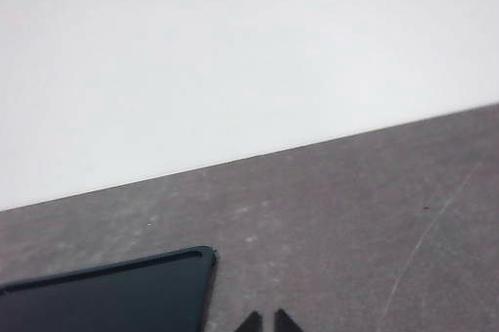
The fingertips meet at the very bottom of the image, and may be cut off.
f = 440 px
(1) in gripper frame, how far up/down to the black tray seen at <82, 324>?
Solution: 16.4 cm down
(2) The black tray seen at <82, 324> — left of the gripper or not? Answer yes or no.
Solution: yes
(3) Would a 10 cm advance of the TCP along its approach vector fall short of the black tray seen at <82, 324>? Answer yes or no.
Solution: yes
